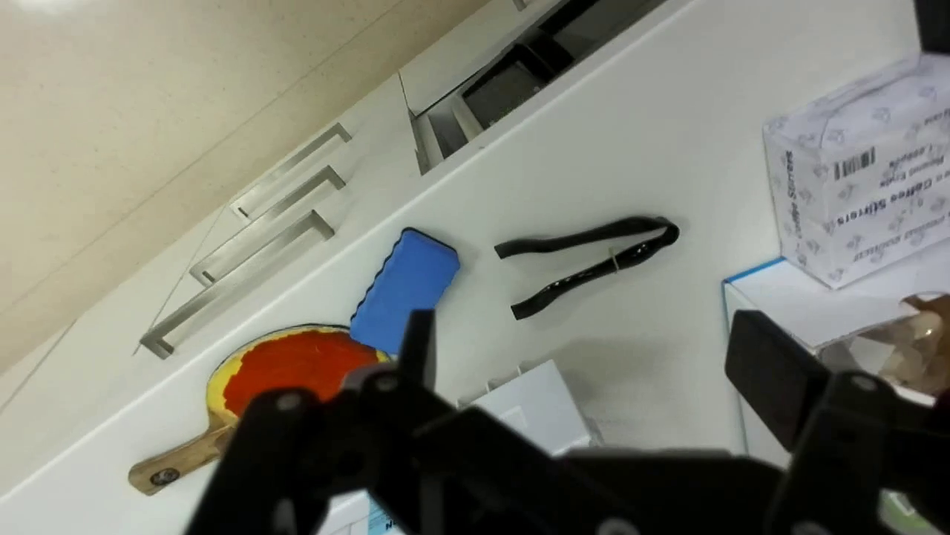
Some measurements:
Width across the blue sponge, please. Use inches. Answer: 2.1 inches.
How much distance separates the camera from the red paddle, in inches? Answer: 19.0 inches.
